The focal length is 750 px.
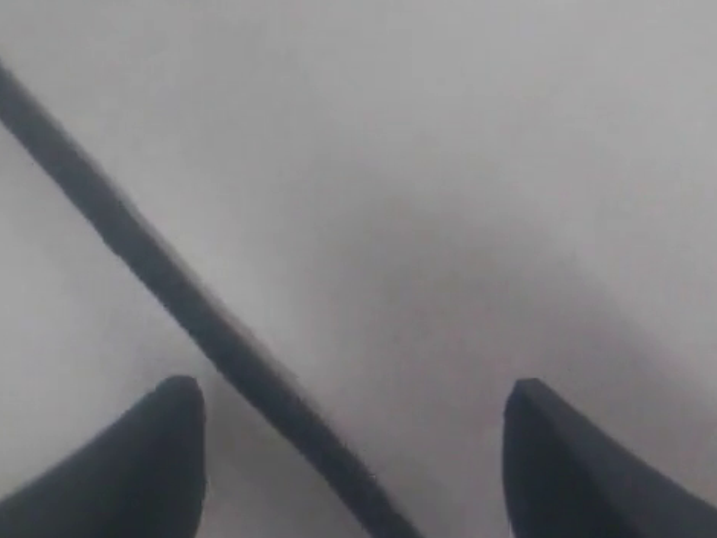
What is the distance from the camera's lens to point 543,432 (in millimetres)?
101

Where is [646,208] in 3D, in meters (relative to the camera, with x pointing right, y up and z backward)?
(0.056, 0.012, -0.146)

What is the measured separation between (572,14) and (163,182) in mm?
87

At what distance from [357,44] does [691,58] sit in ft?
0.217

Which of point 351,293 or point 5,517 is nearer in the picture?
point 5,517

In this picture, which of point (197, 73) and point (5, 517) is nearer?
point (5, 517)

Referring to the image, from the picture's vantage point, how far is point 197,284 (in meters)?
0.145

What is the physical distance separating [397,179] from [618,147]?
4.4 cm

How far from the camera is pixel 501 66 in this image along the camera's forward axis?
14.8cm

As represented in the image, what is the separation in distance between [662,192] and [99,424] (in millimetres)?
117

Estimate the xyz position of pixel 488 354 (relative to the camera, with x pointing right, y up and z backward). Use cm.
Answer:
(2.5, -1.6, -14.5)

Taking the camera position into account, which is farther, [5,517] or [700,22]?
[700,22]

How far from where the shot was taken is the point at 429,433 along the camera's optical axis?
0.144 m

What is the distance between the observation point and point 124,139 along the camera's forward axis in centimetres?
14.6

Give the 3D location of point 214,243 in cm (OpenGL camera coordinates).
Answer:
(-2.8, 0.5, -14.5)

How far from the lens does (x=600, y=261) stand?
0.478 ft

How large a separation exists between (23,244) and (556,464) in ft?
0.346

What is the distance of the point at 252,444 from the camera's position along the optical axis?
144 mm

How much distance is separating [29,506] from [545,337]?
9.7cm

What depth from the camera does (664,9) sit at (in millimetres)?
149

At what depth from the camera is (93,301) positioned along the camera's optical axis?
14.4cm
